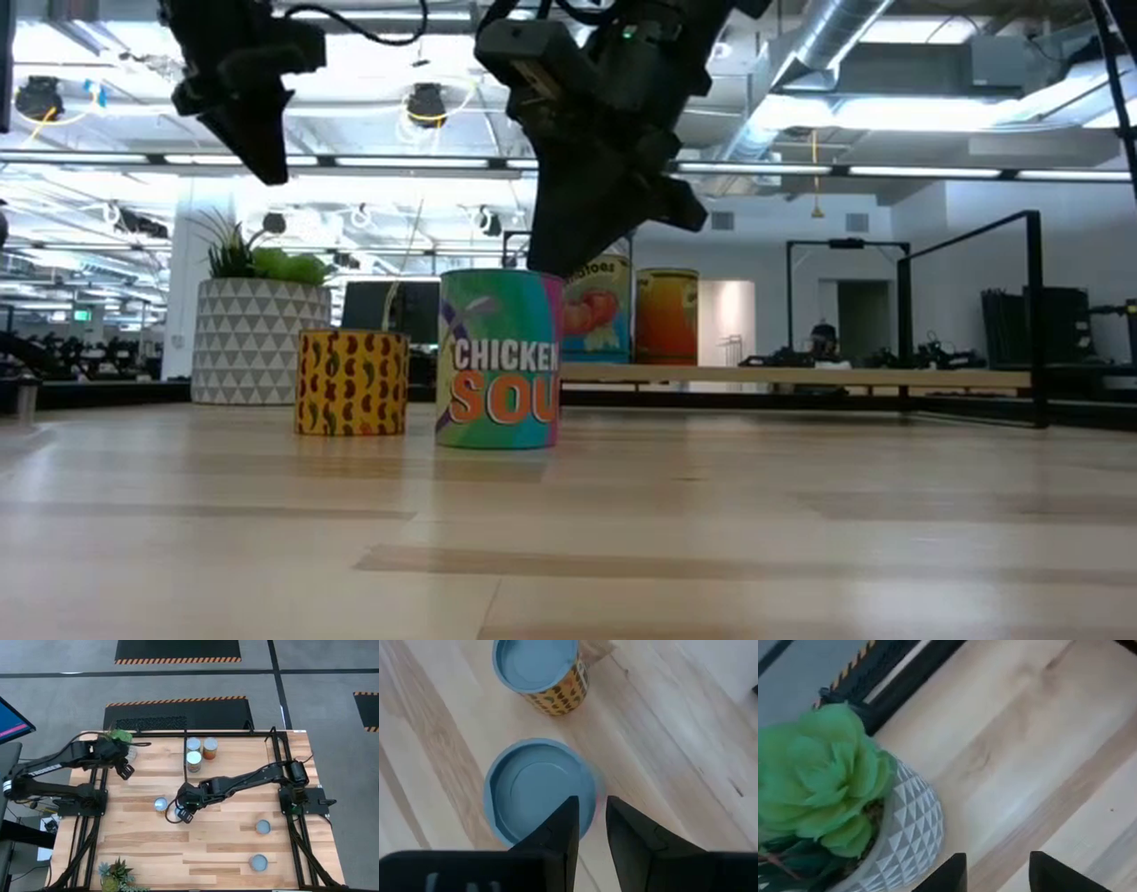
tcp to the potted plant near column 814, row 781 along the approach axis, how far
Report lengths in inches. around 3.3 inches
Which side would I find the potted plant near column 814, row 781 on relative to my fingers, left or right? left
on the wrist cam picture how far up or down is the potted plant near column 814, row 781 from where the fingers aim
Report lengths in inches. up by 0.4 inches
